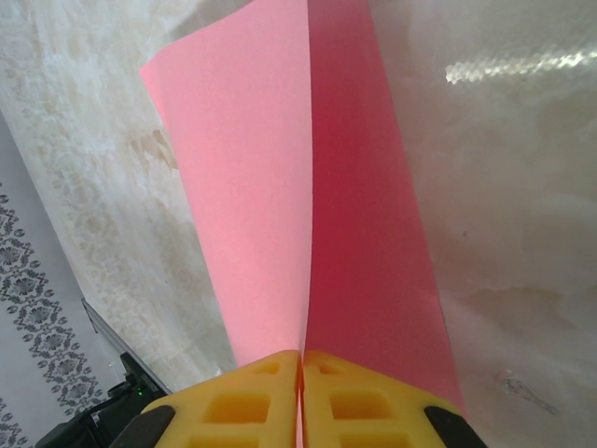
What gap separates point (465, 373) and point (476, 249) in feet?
0.13

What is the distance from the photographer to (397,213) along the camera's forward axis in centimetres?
9.7

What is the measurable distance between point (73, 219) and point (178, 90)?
35.7 cm

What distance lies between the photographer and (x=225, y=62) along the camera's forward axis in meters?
0.12

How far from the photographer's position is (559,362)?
8.0 cm

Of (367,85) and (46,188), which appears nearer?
(367,85)

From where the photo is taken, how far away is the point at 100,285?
46.4 centimetres

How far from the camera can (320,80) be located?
99 mm

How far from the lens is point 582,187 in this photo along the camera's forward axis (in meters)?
0.07

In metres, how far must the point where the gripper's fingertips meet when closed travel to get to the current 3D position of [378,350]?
0.04

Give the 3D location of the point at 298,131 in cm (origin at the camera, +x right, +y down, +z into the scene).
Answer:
(0.0, -3.0, 11.2)

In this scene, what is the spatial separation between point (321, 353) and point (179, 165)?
0.406 feet

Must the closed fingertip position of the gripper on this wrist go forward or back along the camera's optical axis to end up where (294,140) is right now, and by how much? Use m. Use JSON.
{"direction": "forward", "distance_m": 0.021}

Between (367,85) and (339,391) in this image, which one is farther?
(367,85)

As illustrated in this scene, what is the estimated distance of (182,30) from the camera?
0.441 ft

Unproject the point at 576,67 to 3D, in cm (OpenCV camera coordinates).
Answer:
(4.6, -2.7, 6.0)

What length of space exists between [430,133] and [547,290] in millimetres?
42

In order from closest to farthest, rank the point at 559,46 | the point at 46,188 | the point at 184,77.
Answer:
the point at 559,46
the point at 184,77
the point at 46,188

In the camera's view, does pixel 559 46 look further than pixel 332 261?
No

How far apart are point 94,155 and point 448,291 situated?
271mm

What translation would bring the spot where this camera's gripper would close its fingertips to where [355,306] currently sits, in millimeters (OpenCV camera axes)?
(18, -10, 27)

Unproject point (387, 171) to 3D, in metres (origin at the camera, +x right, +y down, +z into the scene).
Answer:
(0.023, -0.015, 0.095)

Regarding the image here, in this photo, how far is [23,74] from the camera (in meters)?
0.33

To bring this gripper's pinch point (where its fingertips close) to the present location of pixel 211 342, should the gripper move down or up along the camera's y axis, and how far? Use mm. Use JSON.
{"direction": "down", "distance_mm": 40}

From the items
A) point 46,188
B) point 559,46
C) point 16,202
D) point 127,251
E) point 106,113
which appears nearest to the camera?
point 559,46

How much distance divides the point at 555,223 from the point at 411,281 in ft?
0.13

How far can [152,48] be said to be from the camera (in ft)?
0.51
